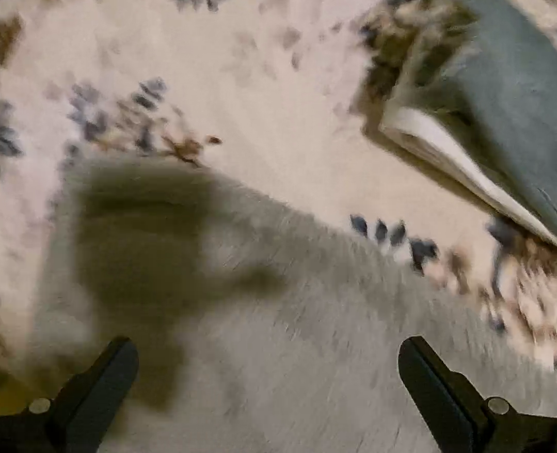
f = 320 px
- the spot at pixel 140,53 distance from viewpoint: 0.266 meters.
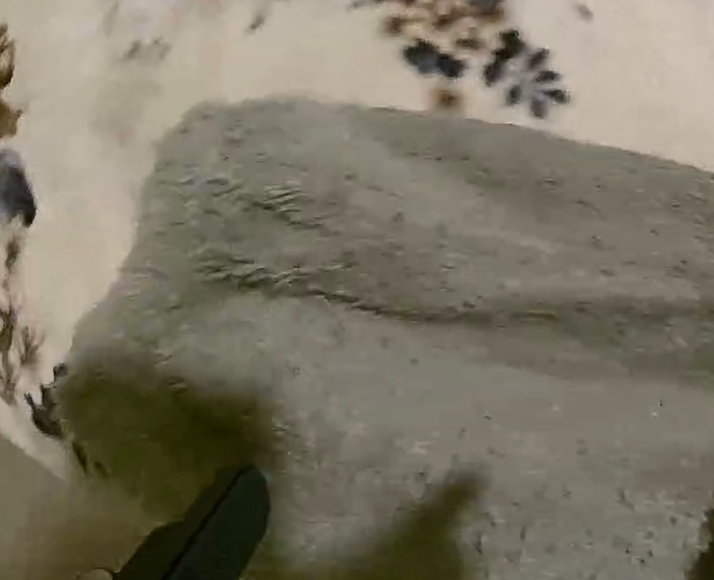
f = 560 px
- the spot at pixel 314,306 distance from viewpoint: 0.256 meters.
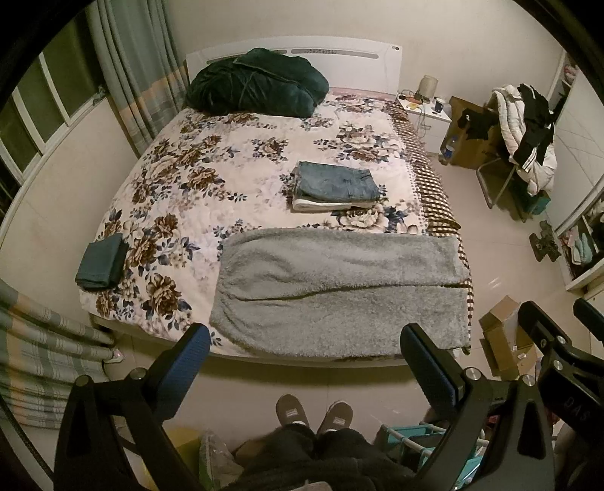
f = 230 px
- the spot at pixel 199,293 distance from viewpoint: 0.758 meters.
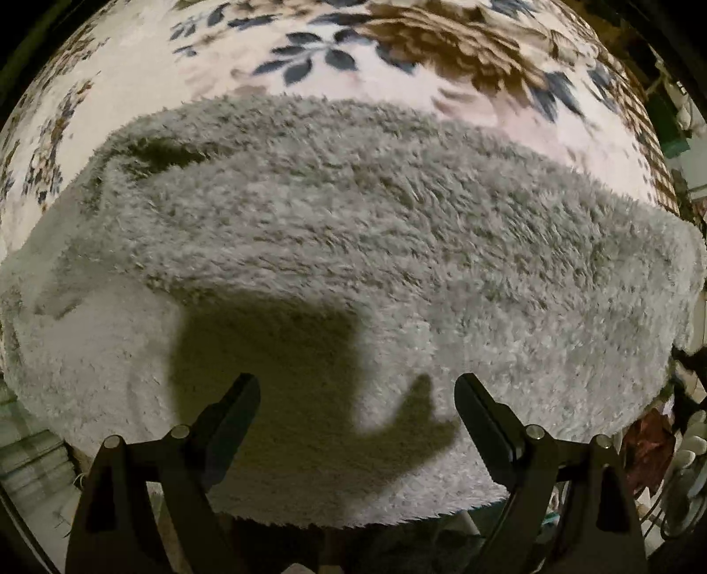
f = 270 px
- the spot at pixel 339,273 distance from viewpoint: 0.148 meters.
